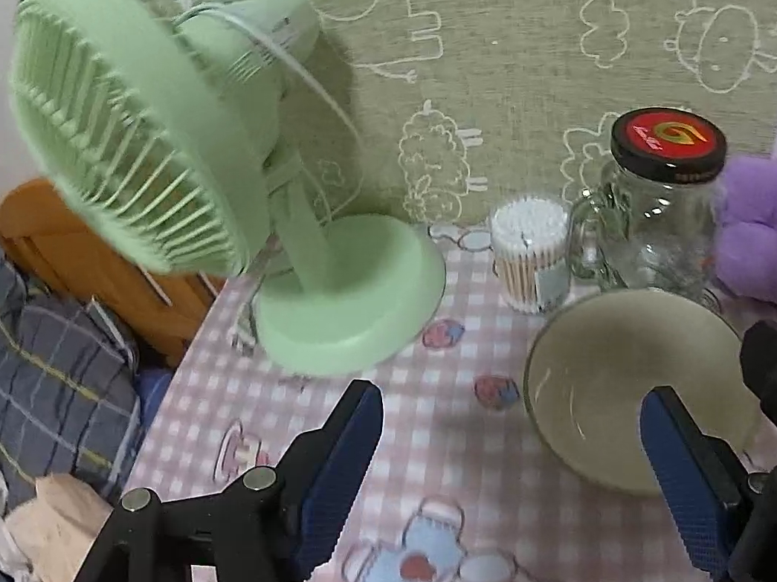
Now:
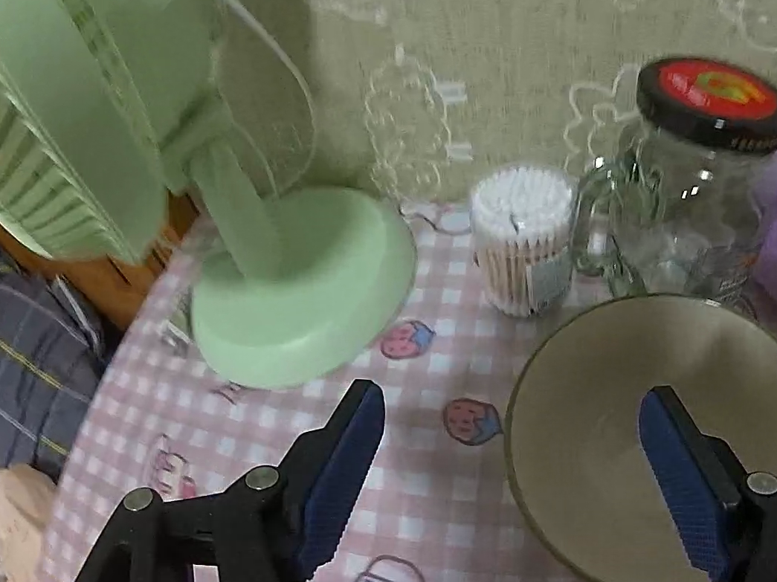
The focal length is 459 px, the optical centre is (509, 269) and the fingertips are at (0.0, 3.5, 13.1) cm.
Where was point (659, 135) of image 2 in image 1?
[626, 174]
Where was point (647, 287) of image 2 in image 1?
[628, 286]
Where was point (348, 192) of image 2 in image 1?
[384, 218]
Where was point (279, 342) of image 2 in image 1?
[338, 340]
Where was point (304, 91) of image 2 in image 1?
[356, 139]
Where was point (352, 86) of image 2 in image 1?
[388, 132]
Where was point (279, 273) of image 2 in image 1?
[333, 284]
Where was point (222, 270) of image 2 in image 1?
[286, 284]
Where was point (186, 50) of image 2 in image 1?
[265, 110]
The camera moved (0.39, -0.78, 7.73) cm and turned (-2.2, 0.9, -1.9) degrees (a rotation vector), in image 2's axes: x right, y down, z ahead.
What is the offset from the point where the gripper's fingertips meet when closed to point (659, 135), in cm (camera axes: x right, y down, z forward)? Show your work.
Same point in image 1: (626, 174)
Lens distortion: too large to triangulate
Depth ≈ 17.9 cm
Right of the camera ≈ 6.3 cm
Down from the camera ≈ -5.6 cm
Offset = (right, down, depth) − fingertips = (6.3, -5.6, 17.9) − (0.0, 3.5, 13.1) = (6.3, -9.1, 4.8) cm
Would closing now pinch that exact spot? no
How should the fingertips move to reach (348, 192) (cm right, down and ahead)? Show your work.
Same point in image 1: (384, 218)
Lens distortion: too large to triangulate
Depth ≈ 32.9 cm
Right of the camera ≈ -12.2 cm
Down from the camera ≈ -5.8 cm
Offset = (right, down, depth) − fingertips = (-12.2, -5.8, 32.9) − (0.0, 3.5, 13.1) = (-12.2, -9.3, 19.8) cm
Would closing now pinch that exact spot? no
